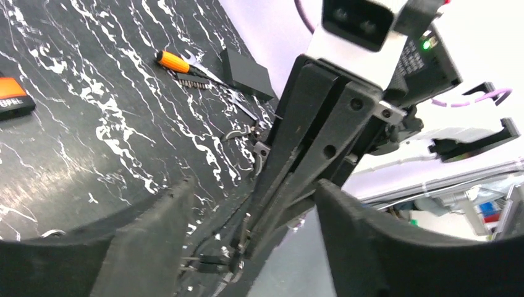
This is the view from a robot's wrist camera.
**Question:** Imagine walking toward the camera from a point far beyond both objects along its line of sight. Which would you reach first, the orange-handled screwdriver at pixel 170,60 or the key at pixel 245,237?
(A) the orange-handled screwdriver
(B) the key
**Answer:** (A)

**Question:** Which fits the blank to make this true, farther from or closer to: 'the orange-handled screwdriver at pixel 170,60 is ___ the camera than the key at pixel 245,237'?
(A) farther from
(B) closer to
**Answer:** (A)

